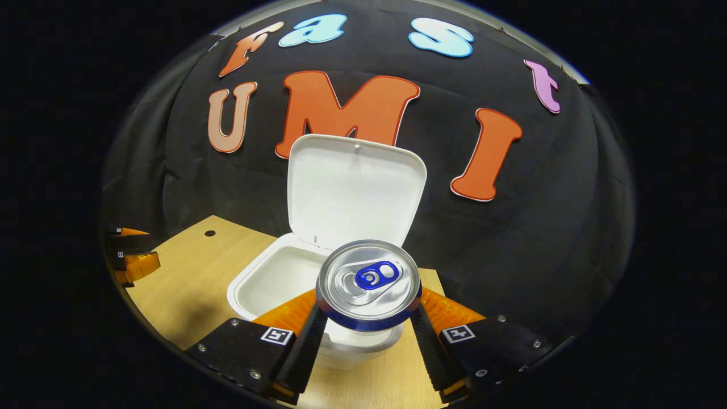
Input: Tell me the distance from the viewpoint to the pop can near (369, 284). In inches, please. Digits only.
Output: 3.9
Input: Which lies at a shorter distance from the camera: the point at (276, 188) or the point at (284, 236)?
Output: point at (284, 236)
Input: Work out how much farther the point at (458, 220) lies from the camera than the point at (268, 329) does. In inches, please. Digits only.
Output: 15.9
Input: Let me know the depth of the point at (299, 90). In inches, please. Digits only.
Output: 13.2
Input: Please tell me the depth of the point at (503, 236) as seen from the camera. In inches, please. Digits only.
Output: 18.2
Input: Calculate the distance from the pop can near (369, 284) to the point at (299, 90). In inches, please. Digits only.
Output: 18.7
